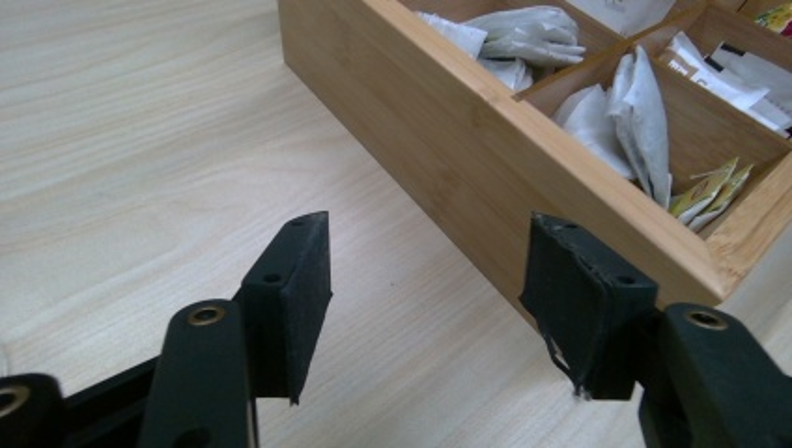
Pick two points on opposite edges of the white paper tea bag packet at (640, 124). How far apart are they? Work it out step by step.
True span ≈ 5.5 cm
Edges: (620, 63), (668, 206)
Span in the image = √((668 − 620)² + (206 − 63)²) = 151 px
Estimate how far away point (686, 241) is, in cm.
10.8
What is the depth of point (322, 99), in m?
0.232
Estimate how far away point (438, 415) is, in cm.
14.8
